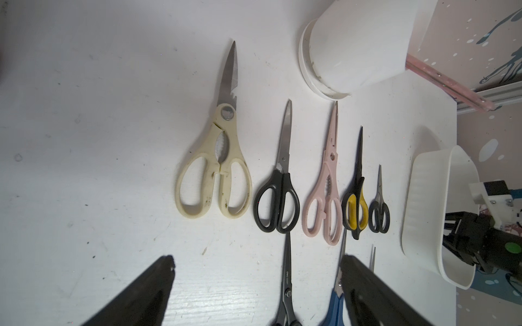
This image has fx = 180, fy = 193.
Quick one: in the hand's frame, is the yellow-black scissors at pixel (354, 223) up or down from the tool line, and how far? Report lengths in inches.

down 5.1 inches

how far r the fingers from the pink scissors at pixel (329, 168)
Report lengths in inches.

~8.5 inches

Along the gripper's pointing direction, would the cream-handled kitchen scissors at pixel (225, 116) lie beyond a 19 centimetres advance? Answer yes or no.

no

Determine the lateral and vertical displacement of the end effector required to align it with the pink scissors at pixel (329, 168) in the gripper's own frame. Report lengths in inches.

right 4.3 inches, then down 1.9 inches

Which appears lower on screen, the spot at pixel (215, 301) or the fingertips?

the spot at pixel (215, 301)

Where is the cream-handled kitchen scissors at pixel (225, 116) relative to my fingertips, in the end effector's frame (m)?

left 0.037 metres, then up 0.036 metres, then forward 0.144 metres

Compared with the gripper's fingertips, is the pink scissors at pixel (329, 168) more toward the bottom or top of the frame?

top

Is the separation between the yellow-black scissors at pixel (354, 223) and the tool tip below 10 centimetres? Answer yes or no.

no

